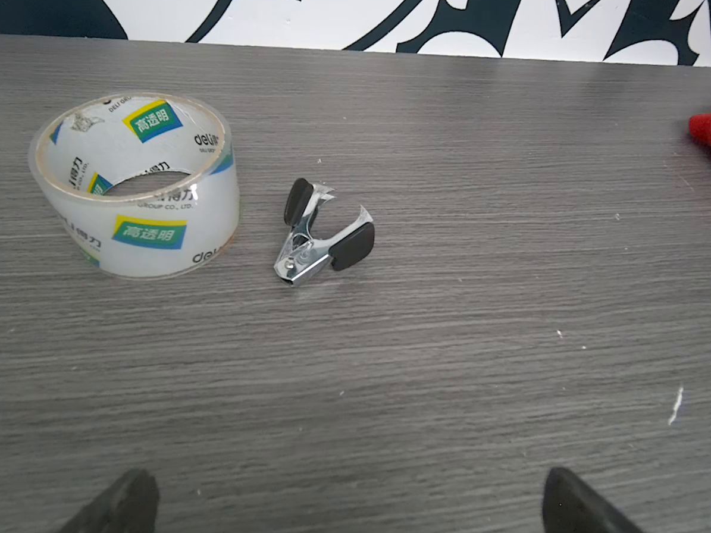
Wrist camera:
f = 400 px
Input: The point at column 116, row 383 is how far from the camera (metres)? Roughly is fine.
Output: 0.17 m
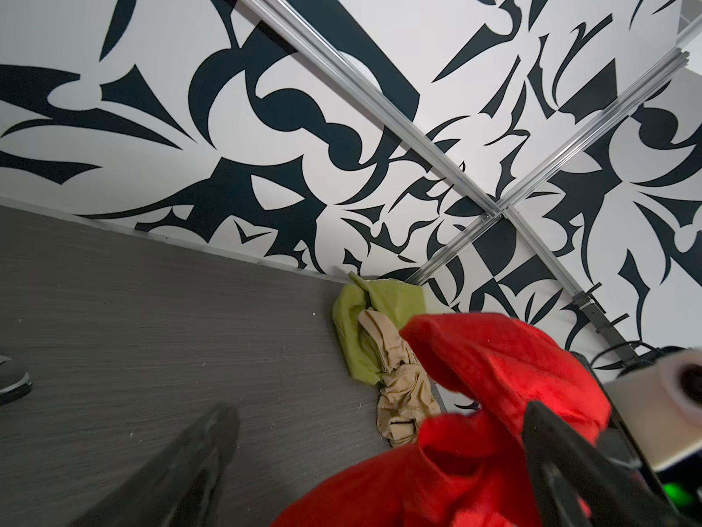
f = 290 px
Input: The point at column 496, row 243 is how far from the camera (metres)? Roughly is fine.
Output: 0.87 m
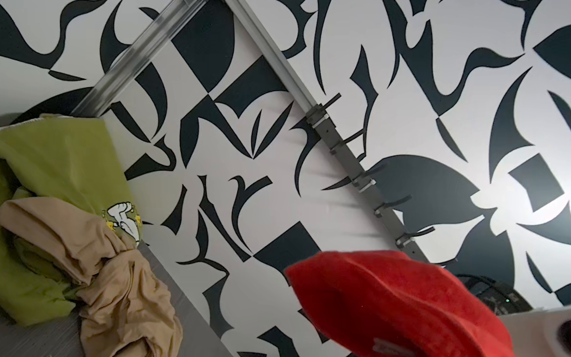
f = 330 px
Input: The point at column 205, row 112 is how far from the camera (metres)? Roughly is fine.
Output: 0.70 m
